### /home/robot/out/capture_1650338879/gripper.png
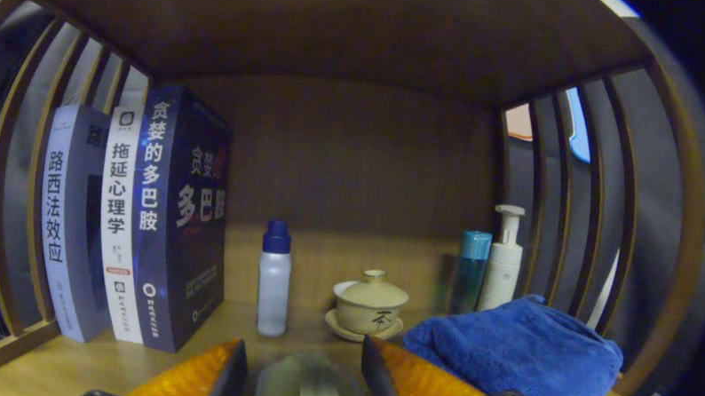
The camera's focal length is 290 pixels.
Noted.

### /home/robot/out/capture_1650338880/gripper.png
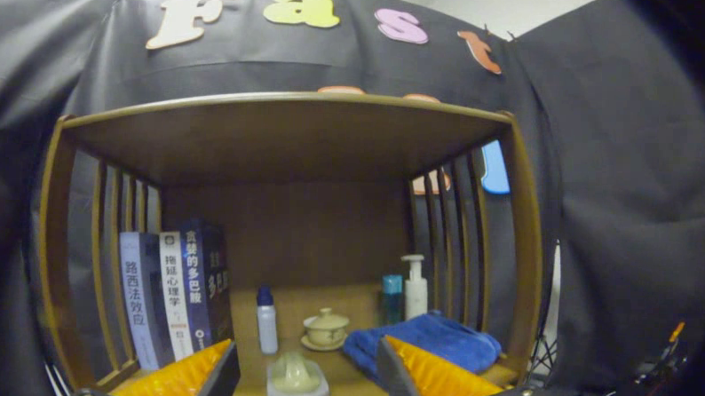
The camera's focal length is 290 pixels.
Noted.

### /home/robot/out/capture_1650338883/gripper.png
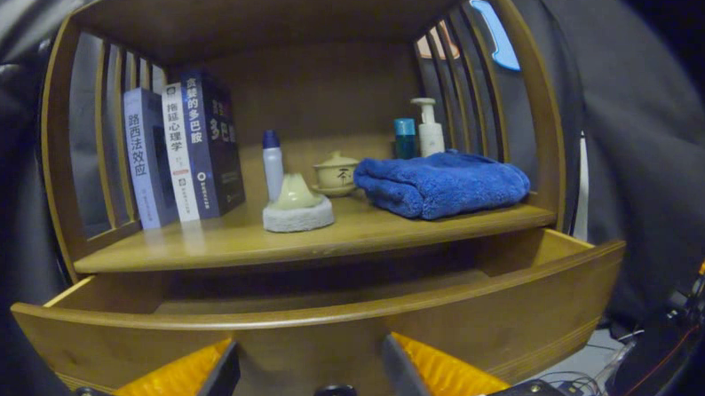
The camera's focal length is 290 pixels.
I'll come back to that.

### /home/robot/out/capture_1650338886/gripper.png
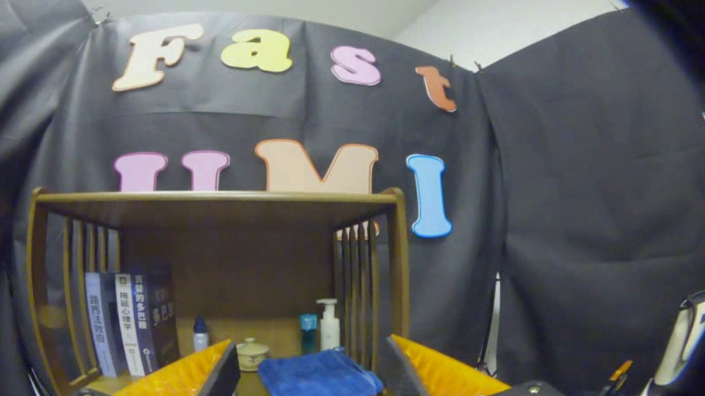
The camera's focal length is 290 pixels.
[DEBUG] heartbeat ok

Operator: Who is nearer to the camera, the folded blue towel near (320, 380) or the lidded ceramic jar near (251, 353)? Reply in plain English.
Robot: Checking the folded blue towel near (320, 380) against the lidded ceramic jar near (251, 353), the one with less depth is the folded blue towel.
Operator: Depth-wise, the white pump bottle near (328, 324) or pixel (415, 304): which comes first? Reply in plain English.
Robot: Depth-wise, of the white pump bottle near (328, 324) and pixel (415, 304), the nearer is the white pump bottle near (328, 324).
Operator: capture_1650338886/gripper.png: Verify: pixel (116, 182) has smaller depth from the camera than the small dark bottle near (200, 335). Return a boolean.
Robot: False
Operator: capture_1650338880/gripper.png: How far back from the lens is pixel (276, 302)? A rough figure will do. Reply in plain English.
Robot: Measured from the camera, pixel (276, 302) is 53 centimeters away.
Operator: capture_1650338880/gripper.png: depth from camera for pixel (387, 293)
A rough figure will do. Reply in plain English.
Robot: By my estimate, pixel (387, 293) is 51 centimeters from the camera.
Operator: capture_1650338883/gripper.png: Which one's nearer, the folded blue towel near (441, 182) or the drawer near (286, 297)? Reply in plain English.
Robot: Depth-wise, of the folded blue towel near (441, 182) and the drawer near (286, 297), the nearer is the folded blue towel.
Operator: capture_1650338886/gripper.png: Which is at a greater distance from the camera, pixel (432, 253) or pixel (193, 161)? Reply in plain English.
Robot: Given pixel (432, 253) and pixel (193, 161), the farther one from the lens is pixel (432, 253).
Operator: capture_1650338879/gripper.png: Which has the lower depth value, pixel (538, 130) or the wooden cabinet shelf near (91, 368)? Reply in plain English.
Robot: Comparing pixel (538, 130) with the wooden cabinet shelf near (91, 368), the nearer to the camera is the wooden cabinet shelf near (91, 368).
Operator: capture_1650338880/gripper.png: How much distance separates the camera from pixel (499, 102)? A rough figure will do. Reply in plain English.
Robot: The camera is separated from pixel (499, 102) by 89 centimeters.
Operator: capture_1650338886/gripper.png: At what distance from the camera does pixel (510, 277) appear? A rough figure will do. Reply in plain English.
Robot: Relative to the camera, pixel (510, 277) sits at a depth of 98 centimeters.
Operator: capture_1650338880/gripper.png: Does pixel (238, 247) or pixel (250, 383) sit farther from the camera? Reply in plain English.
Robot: Measured from the camera, the farther of pixel (238, 247) and pixel (250, 383) is pixel (238, 247).
